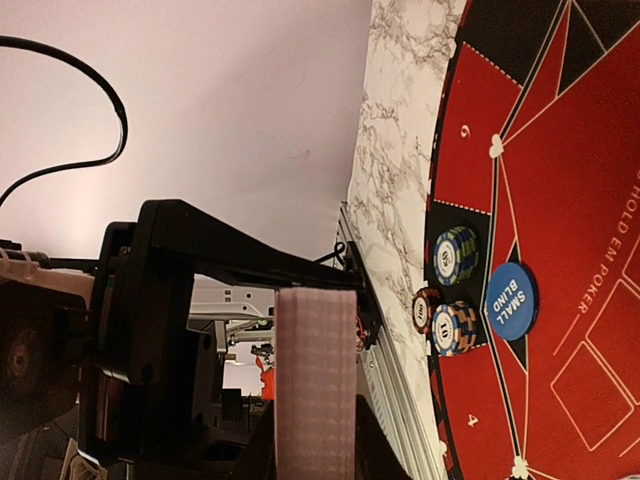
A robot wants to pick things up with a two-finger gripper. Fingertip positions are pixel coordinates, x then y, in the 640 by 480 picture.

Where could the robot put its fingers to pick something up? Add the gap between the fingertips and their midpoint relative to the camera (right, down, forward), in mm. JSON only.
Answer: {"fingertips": [[439, 297], [482, 365]], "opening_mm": 80, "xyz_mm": [113, 69, 242]}

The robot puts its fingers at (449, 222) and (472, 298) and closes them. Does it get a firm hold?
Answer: Yes

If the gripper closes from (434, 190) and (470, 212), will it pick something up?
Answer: No

